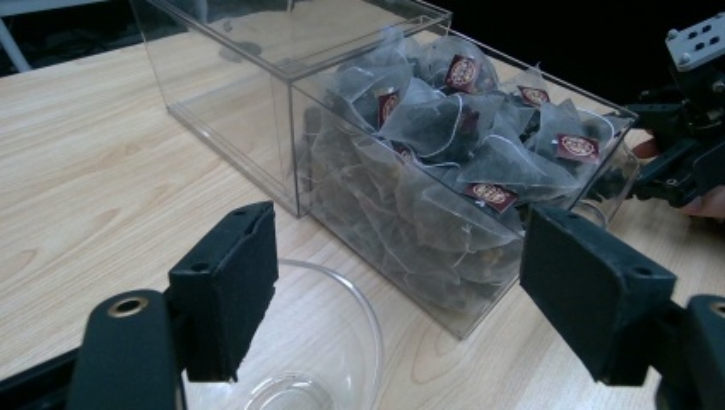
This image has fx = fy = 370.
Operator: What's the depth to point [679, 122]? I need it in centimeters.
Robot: 28.6 cm
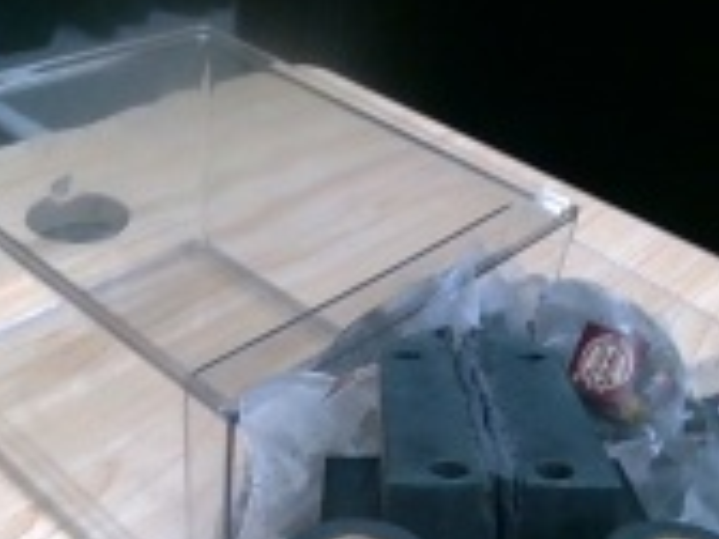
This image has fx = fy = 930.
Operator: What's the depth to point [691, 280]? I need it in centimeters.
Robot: 50.0 cm
